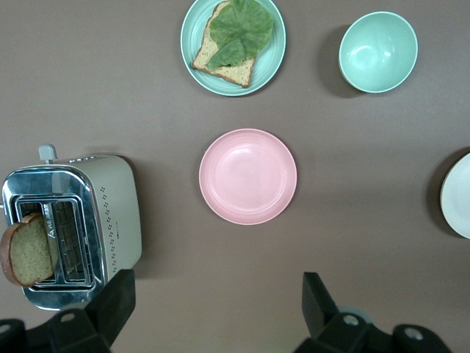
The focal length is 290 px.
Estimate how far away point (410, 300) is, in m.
0.63
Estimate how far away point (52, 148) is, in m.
0.49
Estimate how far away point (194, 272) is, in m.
0.65
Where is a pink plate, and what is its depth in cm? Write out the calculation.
Position in the image: (248, 176)
Opposite edges: (199, 176), (297, 176)
Size in pixels = 297 - 199 = 98 px
True size ≈ 20.2 cm
Depth = focal length · true size / size in pixels = 290 · 20.2 / 98 = 59.8 cm
